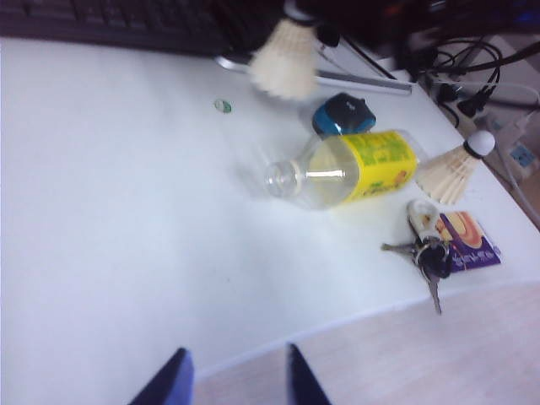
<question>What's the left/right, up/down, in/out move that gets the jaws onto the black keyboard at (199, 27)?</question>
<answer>left: 7.7cm, then up: 4.5cm, then forward: 38.5cm</answer>
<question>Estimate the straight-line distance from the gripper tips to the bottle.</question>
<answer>24.8cm</answer>
